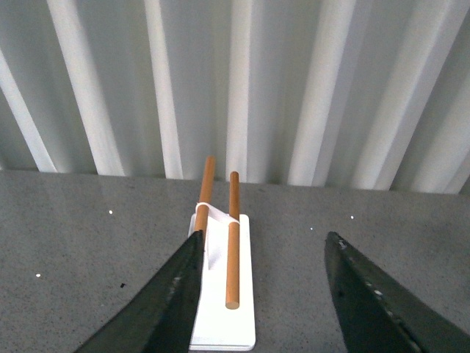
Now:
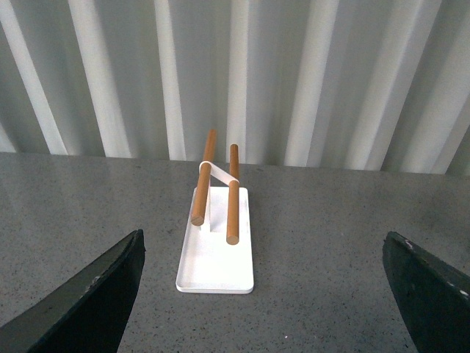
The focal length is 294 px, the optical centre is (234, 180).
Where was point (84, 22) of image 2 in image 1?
[68, 35]
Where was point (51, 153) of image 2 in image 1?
[39, 170]
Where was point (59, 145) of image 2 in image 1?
[47, 162]
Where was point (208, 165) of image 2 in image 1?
[206, 207]
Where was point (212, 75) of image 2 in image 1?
[211, 90]
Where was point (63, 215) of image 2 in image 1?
[50, 248]
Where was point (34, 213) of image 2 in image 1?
[18, 247]
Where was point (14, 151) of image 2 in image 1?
[0, 168]
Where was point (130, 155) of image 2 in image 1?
[123, 173]
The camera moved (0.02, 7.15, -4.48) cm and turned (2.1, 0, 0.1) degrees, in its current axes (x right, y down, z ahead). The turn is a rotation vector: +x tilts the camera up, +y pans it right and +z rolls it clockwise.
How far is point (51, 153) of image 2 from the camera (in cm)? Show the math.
In image 1: (39, 170)
Lens distortion: small
Without the rotation = (39, 170) rotated by (-2.1, 0, -0.1) degrees = (39, 181)
Disparity in y = 181 - 153 = 28 px
Pixels from centre = 181 - 180 = 1 px
Depth = (focal length × move down - pixels from centre × move ahead) / disparity = (294 × 7.15 - 1 × (-4.48)) / 28 = (2102.1 - (-4.48)) / 28 = 2106.58 / 28 = 75.2 cm
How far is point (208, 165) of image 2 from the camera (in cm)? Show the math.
In image 1: (206, 207)
Lens distortion: small
Without the rotation = (206, 207) rotated by (-2.1, 0, -0.1) degrees = (206, 218)
Disparity in y = 218 - 165 = 53 px
Pixels from centre = 218 - 180 = 38 px
Depth = (focal length × move down - pixels from centre × move ahead) / disparity = (294 × 7.15 - 38 × (-4.48)) / 53 = (2102.1 - (-170.24)) / 53 = 2272.34 / 53 = 42.9 cm
